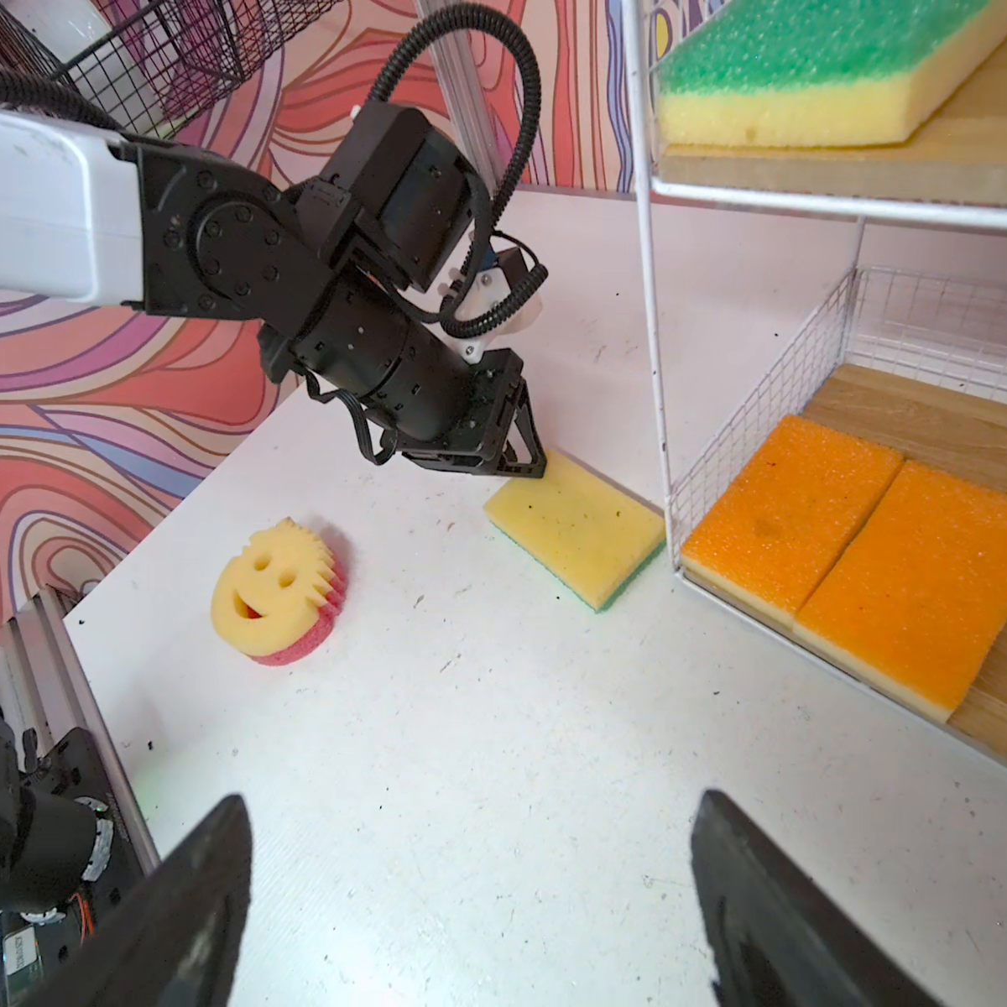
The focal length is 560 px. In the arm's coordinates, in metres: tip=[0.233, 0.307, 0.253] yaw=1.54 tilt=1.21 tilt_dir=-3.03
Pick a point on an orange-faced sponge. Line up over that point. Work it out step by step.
Orange-faced sponge: at (906, 613)
Spot straight below the gripper: (632, 948)
Error right in the image ≈ 0.159 m
Error up in the image ≈ 0.115 m
Image right, in the arm's axes = (cos(yaw), sin(yaw)) = (cos(1.54), sin(1.54)) = (0.031, 1.000)
Image up, in the arm's axes = (-sin(yaw), cos(yaw)) = (-1.000, 0.031)
Move = error right * image right + error up * image up = 0.159 * (0.031, 1.000) + 0.115 * (-1.000, 0.031) = (-0.110, 0.163) m
Goal = tip + move = (0.233, 0.307) + (-0.110, 0.163) = (0.123, 0.470) m
Length of the move = sqrt((-0.110)^2 + 0.163^2) = 0.197 m
Lined up before the move (within 0.02 m)? 0.197 >= 0.02, so no
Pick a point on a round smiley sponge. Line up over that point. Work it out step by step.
Round smiley sponge: at (279, 589)
Spot straight below the gripper: (632, 948)
Error right in the image ≈ -0.218 m
Error up in the image ≈ 0.210 m
Image right, in the arm's axes = (cos(yaw), sin(yaw)) = (cos(1.54), sin(1.54)) = (0.031, 1.000)
Image up, in the arm's axes = (-sin(yaw), cos(yaw)) = (-1.000, 0.031)
Move = error right * image right + error up * image up = -0.218 * (0.031, 1.000) + 0.210 * (-1.000, 0.031) = (-0.217, -0.211) m
Goal = tip + move = (0.233, 0.307) + (-0.217, -0.211) = (0.016, 0.096) m
Length of the move = sqrt((-0.217)^2 + (-0.211)^2) = 0.303 m
Lined up before the move (within 0.02 m)? 0.303 >= 0.02, so no
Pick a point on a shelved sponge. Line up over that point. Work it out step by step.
Shelved sponge: at (789, 71)
Spot straight below the gripper: (632, 948)
Error right in the image ≈ 0.102 m
Error up in the image ≈ 0.146 m
Image right, in the arm's axes = (cos(yaw), sin(yaw)) = (cos(1.54), sin(1.54)) = (0.031, 1.000)
Image up, in the arm's axes = (-sin(yaw), cos(yaw)) = (-1.000, 0.031)
Move = error right * image right + error up * image up = 0.102 * (0.031, 1.000) + 0.146 * (-1.000, 0.031) = (-0.143, 0.107) m
Goal = tip + move = (0.233, 0.307) + (-0.143, 0.107) = (0.090, 0.414) m
Length of the move = sqrt((-0.143)^2 + 0.107^2) = 0.179 m
Lined up before the move (within 0.02 m)? 0.179 >= 0.02, so no
